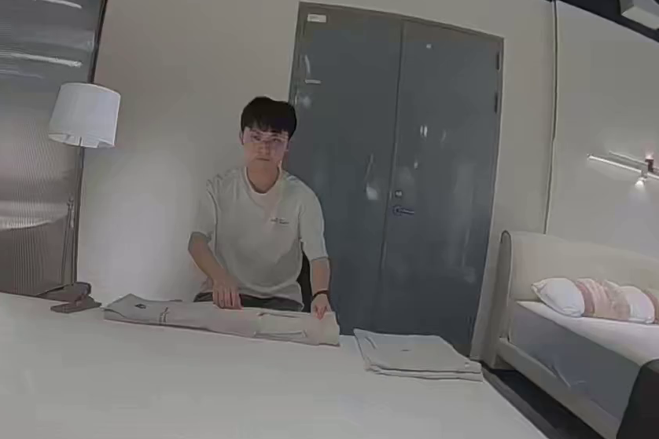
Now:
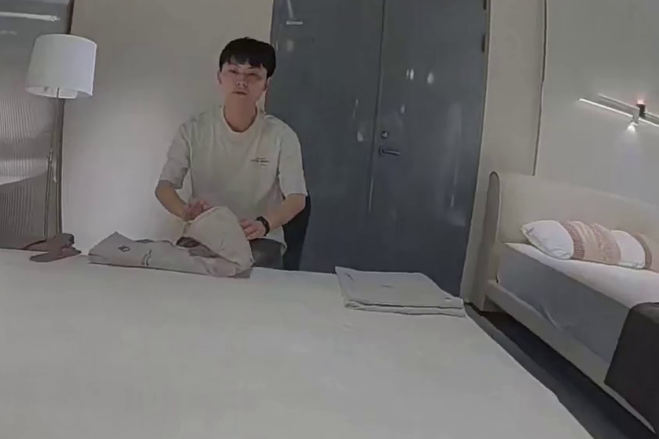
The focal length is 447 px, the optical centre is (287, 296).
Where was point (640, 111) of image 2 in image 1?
[648, 166]
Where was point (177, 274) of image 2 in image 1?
[195, 331]
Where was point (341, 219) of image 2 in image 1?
[357, 278]
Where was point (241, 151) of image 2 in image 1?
[263, 212]
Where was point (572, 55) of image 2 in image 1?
[582, 113]
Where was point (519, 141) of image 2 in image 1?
[530, 200]
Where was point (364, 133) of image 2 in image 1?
[379, 192]
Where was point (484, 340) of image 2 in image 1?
[502, 404]
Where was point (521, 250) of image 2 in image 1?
[533, 308]
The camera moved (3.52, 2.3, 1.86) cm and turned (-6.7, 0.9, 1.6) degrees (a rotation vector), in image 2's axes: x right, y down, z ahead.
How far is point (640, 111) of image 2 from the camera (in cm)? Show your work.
Match in image 1: (648, 166)
Lens distortion: too large to triangulate
Depth ~ 251.8 cm
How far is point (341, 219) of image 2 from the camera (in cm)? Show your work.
Match in image 1: (357, 278)
Lens distortion: small
With the camera's turn undone = (357, 278) rotated by (6.7, -0.9, -1.6) degrees = (349, 223)
Parallax in x = 349 - 341 = 8 px, too small to triangulate
Depth ~ 282.6 cm
